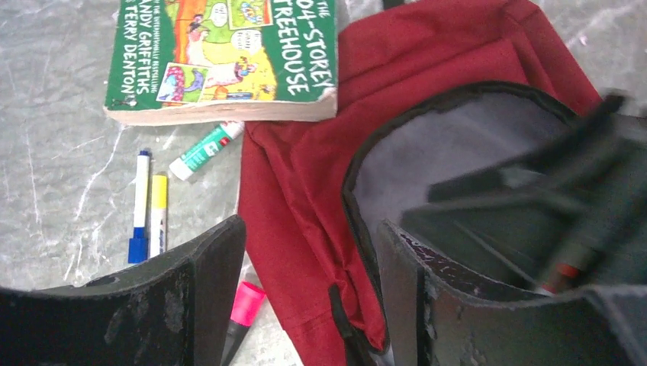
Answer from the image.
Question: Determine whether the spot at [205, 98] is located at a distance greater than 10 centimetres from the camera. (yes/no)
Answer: Yes.

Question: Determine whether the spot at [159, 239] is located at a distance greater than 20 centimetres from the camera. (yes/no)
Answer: Yes.

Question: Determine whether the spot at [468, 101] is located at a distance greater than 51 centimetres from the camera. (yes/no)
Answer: No.

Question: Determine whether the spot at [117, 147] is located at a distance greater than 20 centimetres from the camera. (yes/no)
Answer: Yes.

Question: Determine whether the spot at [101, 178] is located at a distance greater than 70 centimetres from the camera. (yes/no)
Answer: No.

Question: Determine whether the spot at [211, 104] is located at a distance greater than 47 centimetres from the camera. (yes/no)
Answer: No.

